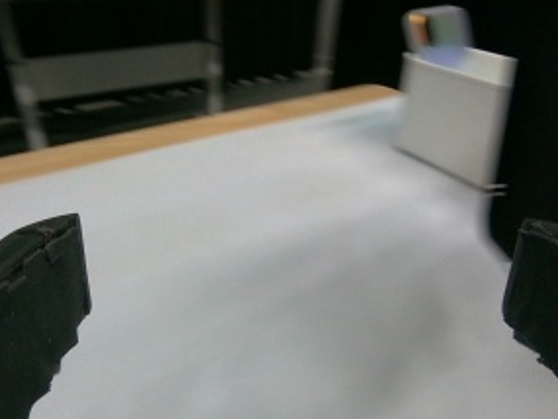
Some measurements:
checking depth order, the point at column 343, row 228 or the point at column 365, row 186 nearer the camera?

point at column 343, row 228

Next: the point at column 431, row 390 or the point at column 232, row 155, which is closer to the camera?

point at column 431, row 390

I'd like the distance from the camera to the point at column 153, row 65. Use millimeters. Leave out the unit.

1736

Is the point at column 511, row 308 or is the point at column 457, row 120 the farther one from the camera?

point at column 457, row 120

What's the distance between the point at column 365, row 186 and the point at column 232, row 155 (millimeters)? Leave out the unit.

134

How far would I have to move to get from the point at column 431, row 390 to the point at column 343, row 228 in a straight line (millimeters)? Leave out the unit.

142

